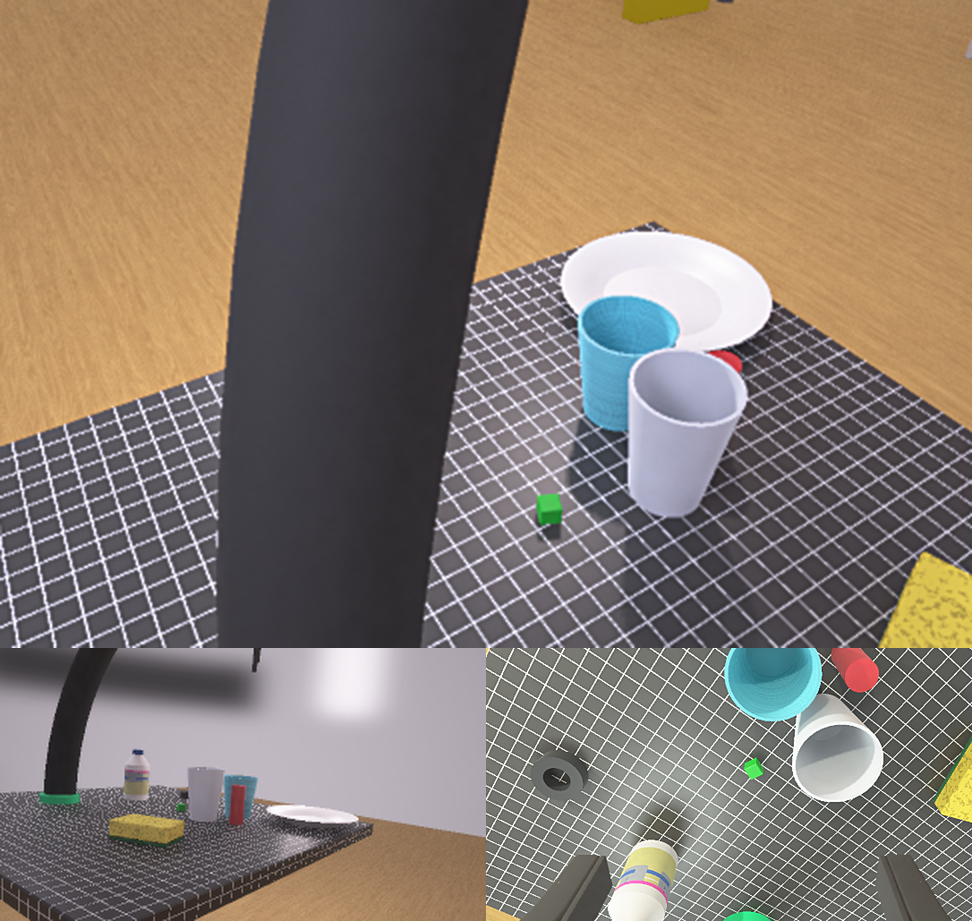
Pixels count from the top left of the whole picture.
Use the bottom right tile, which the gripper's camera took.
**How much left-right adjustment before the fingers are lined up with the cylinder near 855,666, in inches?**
Maybe 3.2 inches to the right.

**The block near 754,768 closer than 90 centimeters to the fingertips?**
Yes

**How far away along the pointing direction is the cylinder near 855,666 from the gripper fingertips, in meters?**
About 0.276 meters, forward only.

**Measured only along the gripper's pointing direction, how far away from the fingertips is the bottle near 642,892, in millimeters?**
Approx. 270 millimeters.

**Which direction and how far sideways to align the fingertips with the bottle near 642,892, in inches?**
My estimate is 5.7 inches to the left.

